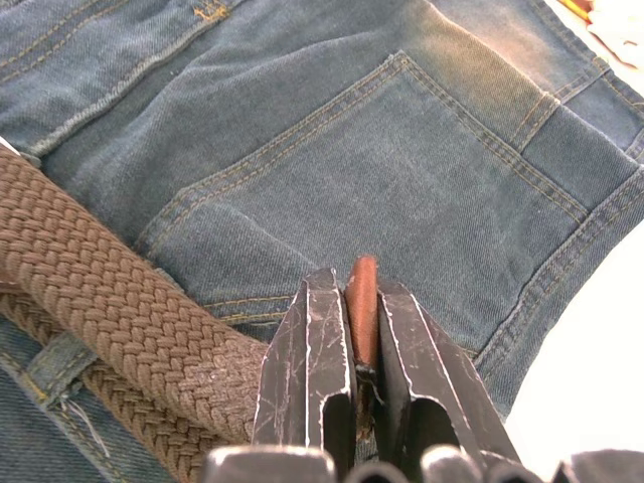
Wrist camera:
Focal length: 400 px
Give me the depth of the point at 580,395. roughly 18.8 cm
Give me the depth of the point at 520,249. roughly 20.7 cm
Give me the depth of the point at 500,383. roughly 17.2 cm
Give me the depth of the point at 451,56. roughly 24.0 cm
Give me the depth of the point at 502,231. roughly 20.5 cm
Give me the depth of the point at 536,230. roughly 21.5 cm
